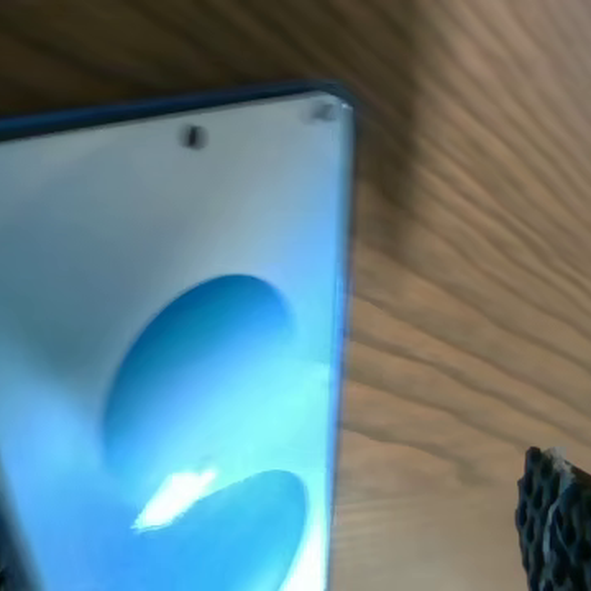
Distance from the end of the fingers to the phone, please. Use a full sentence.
From the fingertips, the distance to the phone comes to 5.1 cm.

